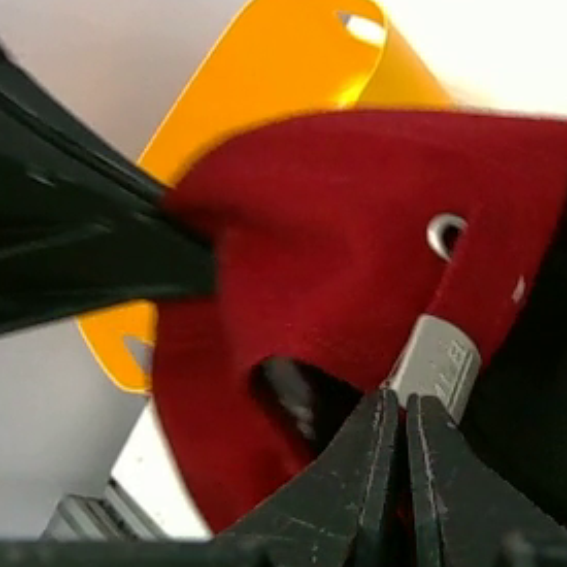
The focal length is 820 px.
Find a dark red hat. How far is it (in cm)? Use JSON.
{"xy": [351, 221], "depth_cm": 17.8}
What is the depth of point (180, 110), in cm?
65.6
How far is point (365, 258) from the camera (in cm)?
17.1
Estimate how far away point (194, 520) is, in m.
0.628
